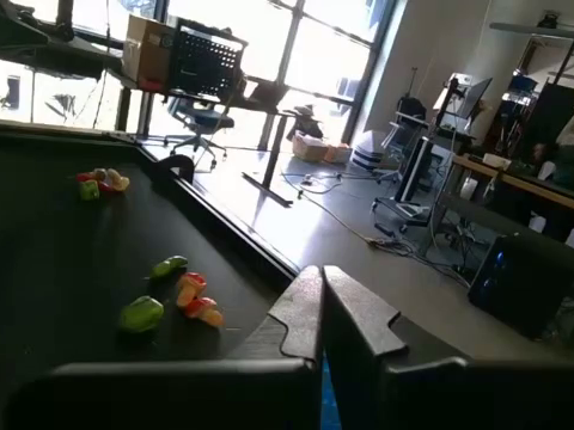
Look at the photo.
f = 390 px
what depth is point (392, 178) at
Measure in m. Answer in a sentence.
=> Point (392, 178) has a depth from the camera of 5.37 meters.
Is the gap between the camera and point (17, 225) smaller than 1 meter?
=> Yes
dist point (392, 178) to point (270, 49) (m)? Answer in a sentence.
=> Measured point to point, point (392, 178) and point (270, 49) are 2.40 meters apart.
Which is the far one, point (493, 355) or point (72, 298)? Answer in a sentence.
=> Seen from the camera, of point (493, 355) and point (72, 298) the further one is point (493, 355).
